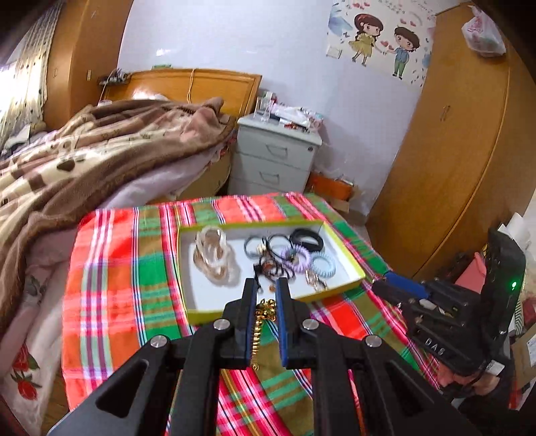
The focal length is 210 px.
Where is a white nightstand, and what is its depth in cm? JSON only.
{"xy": [272, 159], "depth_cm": 94.9}
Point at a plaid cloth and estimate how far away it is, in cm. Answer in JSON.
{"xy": [123, 289], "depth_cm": 22.4}
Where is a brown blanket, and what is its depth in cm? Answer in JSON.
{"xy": [107, 143], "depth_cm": 65.4}
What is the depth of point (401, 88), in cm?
90.4
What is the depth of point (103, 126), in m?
0.767
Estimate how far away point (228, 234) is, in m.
0.342
